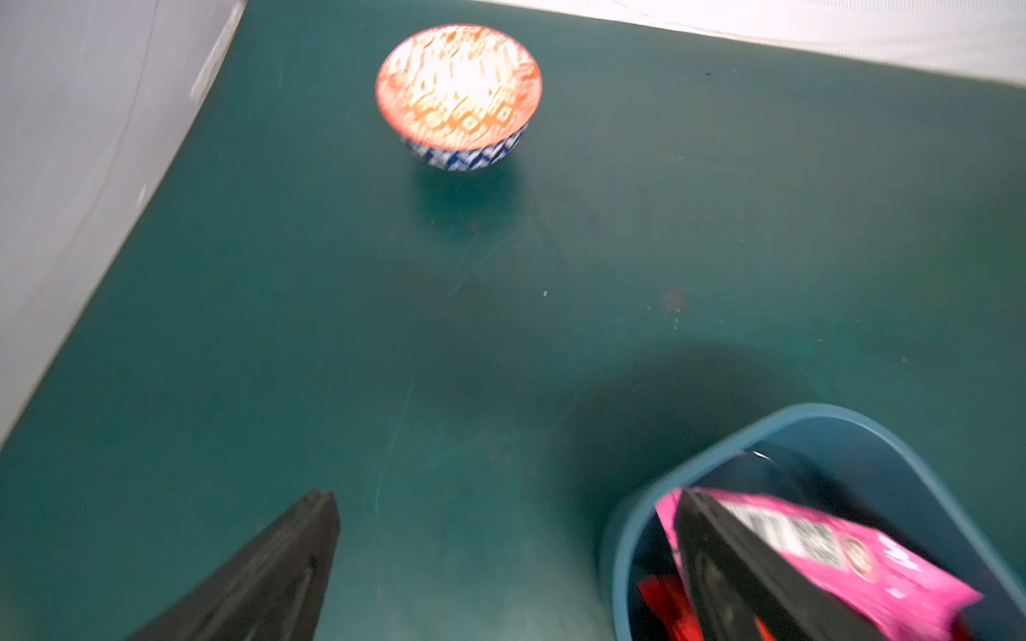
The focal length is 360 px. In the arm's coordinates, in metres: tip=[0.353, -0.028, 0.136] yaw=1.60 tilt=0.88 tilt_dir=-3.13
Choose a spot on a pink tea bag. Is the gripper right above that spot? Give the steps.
Pink tea bag: pixel (903, 593)
Going straight down, the gripper lands at: (504, 497)
Gap right in the picture ~ 0.165 m
Gap up in the picture ~ -0.033 m
Picture right, in the arm's axes = (cos(yaw), sin(yaw)) = (cos(1.60), sin(1.60)) = (-0.029, 1.000)
Picture up, in the arm's axes = (-sin(yaw), cos(yaw)) = (-1.000, -0.029)
Move = gap right * picture right + gap up * picture up = 0.165 * (-0.029, 1.000) + (-0.033) * (-1.000, -0.029) = (0.028, 0.166) m
Target = tip + move = (0.353, -0.028) + (0.028, 0.166) = (0.381, 0.138) m
Distance to move = sqrt(0.028**2 + 0.166**2) = 0.168 m
Lined up (within 0.02 m)? 0.168 >= 0.02, so no
